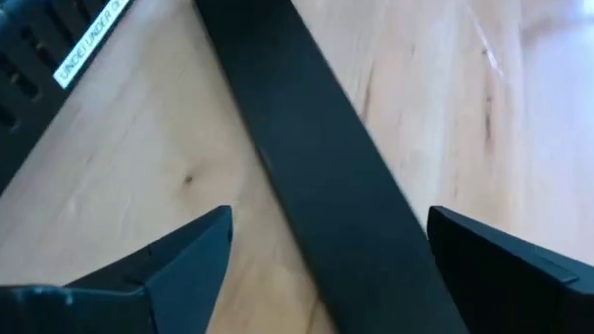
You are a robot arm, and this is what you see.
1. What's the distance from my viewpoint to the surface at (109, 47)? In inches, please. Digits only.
6.2
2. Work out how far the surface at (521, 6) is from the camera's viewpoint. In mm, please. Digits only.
204
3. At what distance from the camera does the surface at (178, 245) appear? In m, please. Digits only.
0.074
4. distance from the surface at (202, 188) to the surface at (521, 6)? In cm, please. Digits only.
22.9
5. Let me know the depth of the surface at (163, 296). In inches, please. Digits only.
2.5
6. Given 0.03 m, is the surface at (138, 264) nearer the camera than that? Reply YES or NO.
NO
